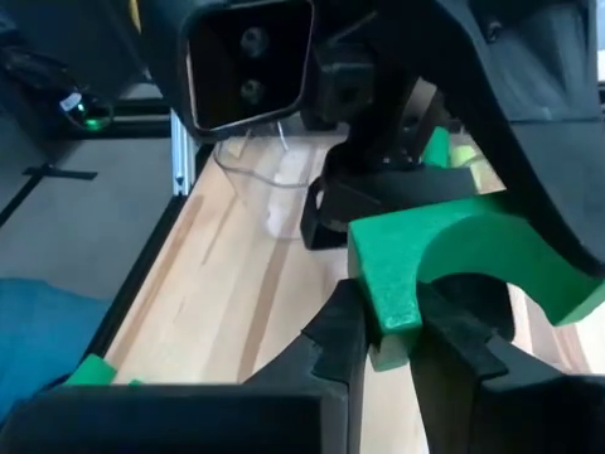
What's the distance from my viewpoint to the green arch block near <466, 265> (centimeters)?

10.7 centimeters, roughly.

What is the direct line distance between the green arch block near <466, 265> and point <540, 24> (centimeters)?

Somewhere around 6.2 centimeters.

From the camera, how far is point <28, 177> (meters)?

That's 2.184 meters.

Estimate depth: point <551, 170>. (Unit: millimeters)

Roughly 79 millimeters.

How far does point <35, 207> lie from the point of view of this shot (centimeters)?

Its depth is about 201.1 centimeters.

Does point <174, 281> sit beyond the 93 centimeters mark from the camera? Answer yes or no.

no

